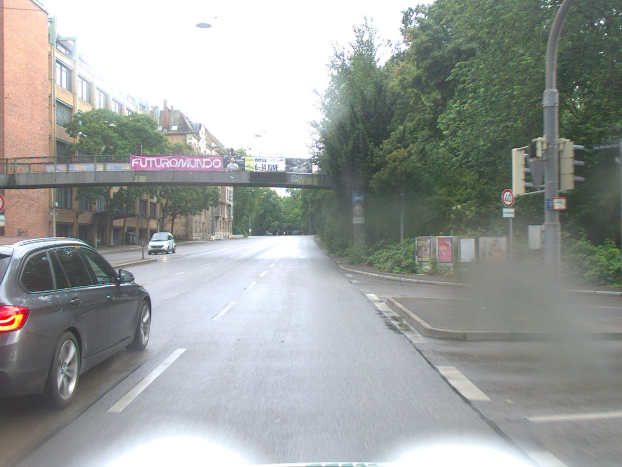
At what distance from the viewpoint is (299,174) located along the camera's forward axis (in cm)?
4272

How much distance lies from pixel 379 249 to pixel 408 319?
59.2 ft

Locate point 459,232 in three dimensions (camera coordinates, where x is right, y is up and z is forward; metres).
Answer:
(6.45, 0.04, 27.16)

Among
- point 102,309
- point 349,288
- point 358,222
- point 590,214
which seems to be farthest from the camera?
point 358,222

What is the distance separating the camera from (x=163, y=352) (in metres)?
8.21

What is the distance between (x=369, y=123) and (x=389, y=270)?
394 inches

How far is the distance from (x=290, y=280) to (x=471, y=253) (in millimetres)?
6942

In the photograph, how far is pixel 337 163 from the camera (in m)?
32.1

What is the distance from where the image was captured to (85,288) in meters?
6.73

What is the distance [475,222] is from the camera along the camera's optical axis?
2764 cm

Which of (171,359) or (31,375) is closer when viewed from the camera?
(31,375)

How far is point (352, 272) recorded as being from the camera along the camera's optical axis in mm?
26326

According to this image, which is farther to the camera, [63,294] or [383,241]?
[383,241]

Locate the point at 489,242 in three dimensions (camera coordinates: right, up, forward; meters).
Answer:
(6.45, -0.31, 22.57)

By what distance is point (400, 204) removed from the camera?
27.7 meters

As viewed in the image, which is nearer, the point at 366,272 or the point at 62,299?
the point at 62,299

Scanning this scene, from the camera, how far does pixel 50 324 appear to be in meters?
5.15

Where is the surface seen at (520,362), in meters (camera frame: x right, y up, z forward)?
(2.64, -1.54, 7.86)

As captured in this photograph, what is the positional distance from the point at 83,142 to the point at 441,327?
58492 mm

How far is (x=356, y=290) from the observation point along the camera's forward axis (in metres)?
17.5

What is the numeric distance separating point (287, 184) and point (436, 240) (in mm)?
19529

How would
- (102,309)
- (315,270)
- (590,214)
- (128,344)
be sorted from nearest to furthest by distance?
1. (102,309)
2. (128,344)
3. (590,214)
4. (315,270)

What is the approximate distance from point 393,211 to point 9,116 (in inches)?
1169
